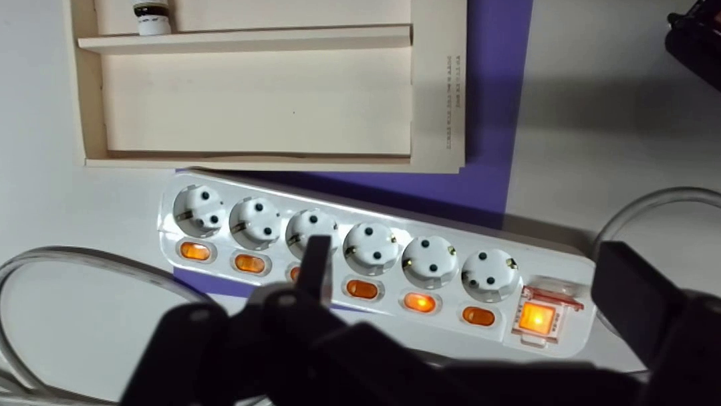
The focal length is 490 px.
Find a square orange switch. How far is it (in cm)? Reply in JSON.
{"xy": [536, 318], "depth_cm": 33.9}
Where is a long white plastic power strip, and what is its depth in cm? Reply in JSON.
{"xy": [393, 278], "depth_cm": 34.4}
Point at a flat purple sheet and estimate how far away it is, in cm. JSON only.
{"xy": [492, 90], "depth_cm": 35.5}
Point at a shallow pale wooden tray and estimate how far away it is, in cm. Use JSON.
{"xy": [429, 112], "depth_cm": 33.4}
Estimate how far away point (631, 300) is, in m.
0.138
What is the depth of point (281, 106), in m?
0.369
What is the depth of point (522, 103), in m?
0.355
